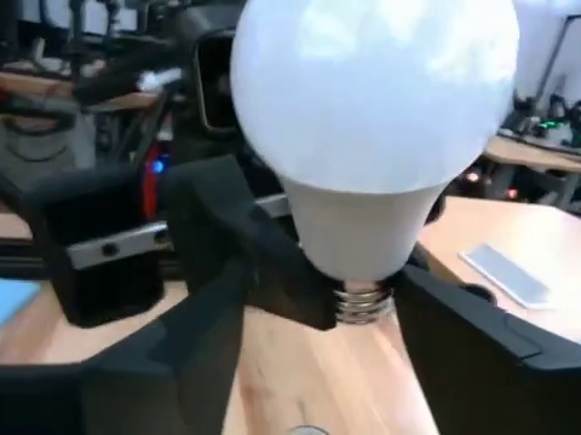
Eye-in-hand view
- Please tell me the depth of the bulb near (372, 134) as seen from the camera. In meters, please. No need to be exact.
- 0.07 meters
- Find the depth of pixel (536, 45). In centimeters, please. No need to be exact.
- 350 centimeters
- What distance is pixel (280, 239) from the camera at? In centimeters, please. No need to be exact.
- 12 centimeters
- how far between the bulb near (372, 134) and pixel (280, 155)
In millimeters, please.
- 19 millimeters
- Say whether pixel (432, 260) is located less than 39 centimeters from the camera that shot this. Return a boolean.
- false
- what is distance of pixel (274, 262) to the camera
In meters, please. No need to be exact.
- 0.12 meters
